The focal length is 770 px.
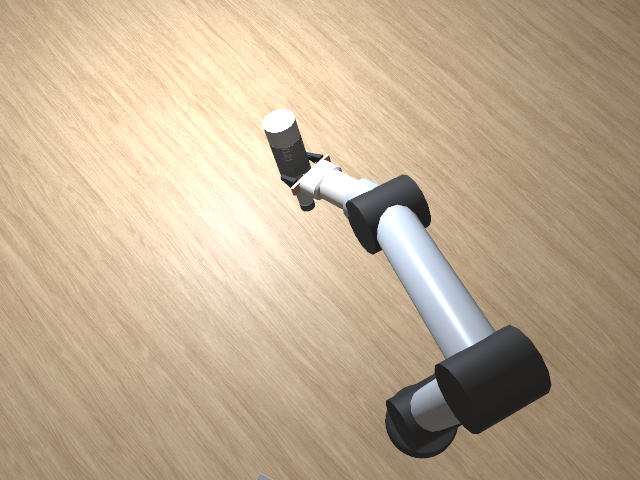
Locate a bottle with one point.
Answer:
(288,149)

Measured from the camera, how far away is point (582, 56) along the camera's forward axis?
1.863 metres

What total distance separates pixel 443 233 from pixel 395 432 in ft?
1.468

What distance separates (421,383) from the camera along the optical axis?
1381mm

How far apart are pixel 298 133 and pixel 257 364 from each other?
0.460 metres

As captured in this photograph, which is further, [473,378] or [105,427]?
[105,427]

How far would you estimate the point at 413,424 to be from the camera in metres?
1.327

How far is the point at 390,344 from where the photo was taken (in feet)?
5.051

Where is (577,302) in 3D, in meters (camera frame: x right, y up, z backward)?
(0.527, -0.128, -1.584)

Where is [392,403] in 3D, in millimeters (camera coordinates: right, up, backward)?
(127, -286, -1355)

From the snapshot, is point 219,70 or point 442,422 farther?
point 219,70

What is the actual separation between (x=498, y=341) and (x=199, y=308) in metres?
0.742

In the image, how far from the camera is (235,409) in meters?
1.479

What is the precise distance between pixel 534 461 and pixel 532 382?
0.539 metres

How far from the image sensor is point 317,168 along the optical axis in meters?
1.422

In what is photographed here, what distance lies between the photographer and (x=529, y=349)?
38.67 inches

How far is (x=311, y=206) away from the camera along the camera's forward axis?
1541 mm

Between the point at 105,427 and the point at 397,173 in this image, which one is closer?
the point at 105,427
